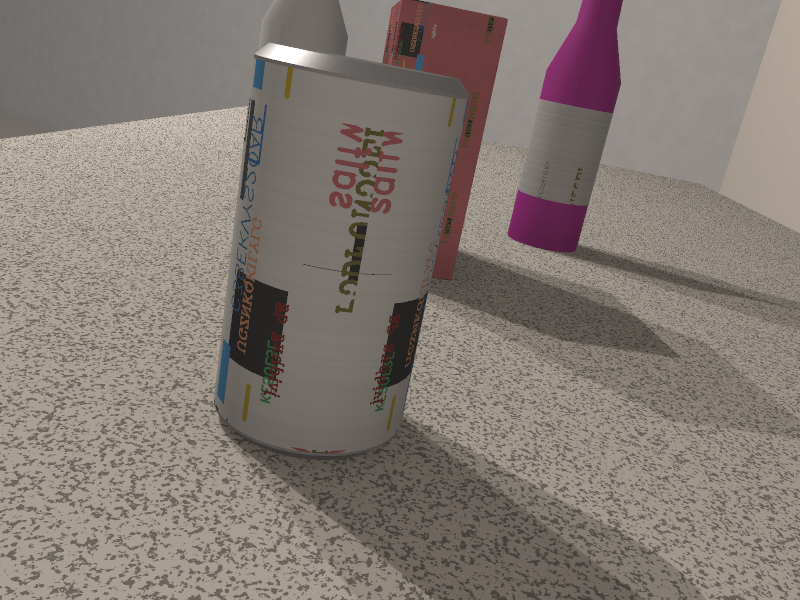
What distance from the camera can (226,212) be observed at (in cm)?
51.7

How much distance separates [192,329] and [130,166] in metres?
0.35

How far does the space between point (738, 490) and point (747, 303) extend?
323 mm

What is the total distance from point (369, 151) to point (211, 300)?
17.6cm

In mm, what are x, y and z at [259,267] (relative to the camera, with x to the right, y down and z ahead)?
(-41, -10, 214)

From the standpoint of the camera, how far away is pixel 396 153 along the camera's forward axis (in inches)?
7.88

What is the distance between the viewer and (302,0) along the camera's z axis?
480 mm

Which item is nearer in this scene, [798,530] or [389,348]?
[389,348]

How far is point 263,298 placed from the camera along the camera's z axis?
215mm

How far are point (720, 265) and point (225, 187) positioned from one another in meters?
0.45

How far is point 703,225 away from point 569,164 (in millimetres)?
411

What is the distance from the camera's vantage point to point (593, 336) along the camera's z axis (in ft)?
1.33

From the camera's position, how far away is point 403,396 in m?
0.24

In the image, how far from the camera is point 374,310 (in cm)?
21.6

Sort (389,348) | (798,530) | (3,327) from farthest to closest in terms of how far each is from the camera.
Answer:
(3,327) → (798,530) → (389,348)

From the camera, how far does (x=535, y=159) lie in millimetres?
588

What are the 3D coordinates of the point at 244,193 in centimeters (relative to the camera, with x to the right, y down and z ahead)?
(-4.6, -3.2, 21.7)

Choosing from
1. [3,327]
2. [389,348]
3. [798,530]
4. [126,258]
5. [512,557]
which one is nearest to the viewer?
[512,557]

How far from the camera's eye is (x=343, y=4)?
330.8 cm

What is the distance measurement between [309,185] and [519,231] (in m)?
0.42

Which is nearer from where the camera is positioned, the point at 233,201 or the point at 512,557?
the point at 512,557

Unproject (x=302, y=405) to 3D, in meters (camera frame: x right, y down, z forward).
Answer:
(-0.030, 0.032, 0.221)

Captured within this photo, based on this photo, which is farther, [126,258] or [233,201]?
[233,201]
